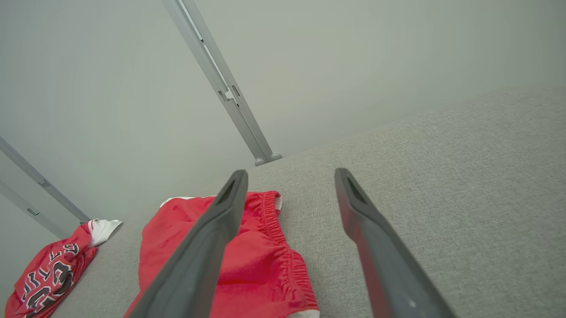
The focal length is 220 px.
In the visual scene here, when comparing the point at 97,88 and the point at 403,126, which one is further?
the point at 97,88

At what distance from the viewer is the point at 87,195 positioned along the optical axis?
1.00 m

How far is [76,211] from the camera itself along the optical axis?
1.04m

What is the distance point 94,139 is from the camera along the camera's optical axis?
2.718 ft

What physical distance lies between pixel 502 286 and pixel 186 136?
82.5cm

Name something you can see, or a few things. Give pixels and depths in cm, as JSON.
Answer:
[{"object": "jersey", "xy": [48, 274], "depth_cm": 38.0}]

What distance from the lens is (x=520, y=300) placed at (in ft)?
0.44

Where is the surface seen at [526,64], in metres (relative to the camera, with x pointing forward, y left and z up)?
(0.540, -0.642, 0.247)

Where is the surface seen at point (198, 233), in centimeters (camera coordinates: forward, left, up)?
(7.3, 2.8, -2.5)

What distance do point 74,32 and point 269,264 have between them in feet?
2.94

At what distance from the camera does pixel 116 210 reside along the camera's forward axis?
103.6 cm

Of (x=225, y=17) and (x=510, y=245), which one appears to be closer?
(x=510, y=245)

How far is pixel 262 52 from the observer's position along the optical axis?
23.93 inches

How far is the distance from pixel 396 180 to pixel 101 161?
1.09m

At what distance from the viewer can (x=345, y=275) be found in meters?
0.20

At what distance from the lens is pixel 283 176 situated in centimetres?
38.2

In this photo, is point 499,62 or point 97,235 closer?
point 97,235

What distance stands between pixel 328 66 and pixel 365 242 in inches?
24.14
